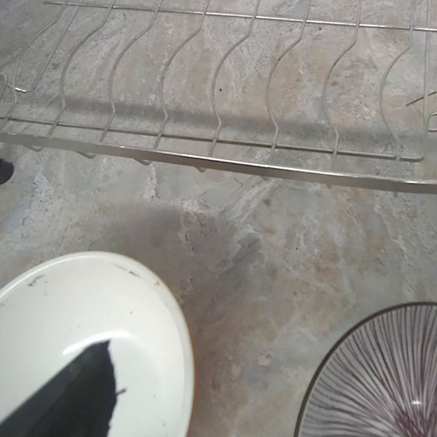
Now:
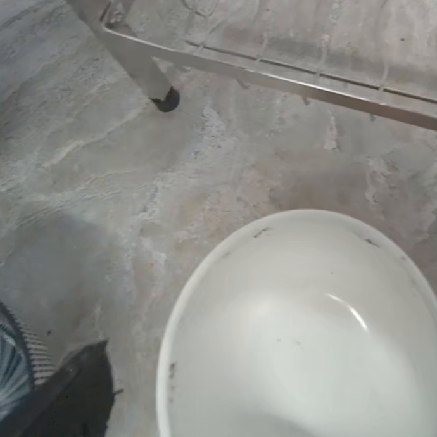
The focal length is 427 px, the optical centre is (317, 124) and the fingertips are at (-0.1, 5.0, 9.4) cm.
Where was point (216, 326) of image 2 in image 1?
out of view
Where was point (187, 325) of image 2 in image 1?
out of view
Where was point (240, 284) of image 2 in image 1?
[19, 332]
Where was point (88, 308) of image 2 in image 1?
out of view
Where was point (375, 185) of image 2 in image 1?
[188, 224]
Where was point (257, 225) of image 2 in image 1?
[31, 274]
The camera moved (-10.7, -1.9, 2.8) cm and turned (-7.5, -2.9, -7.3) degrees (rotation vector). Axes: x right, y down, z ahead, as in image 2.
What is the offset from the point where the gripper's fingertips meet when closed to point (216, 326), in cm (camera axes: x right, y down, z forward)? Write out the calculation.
In image 1: out of view, so can't triangulate
Depth ≈ 20.3 cm
Right of the camera ≈ -4.7 cm
Down from the camera ≈ 9.0 cm
Offset = (right, down, depth) − fingertips = (-4.7, 9.0, 20.3) − (-0.1, 5.0, 9.4) = (-4.6, 4.0, 10.9) cm
Between the fingers? no
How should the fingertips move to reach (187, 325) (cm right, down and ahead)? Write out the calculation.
In image 1: out of view, so can't triangulate
Depth ≈ 18.2 cm
Right of the camera ≈ -5.5 cm
Down from the camera ≈ 8.0 cm
Offset = (right, down, depth) − fingertips = (-5.5, 8.0, 18.2) − (-0.1, 5.0, 9.4) = (-5.4, 3.0, 8.8) cm
Between the fingers? no
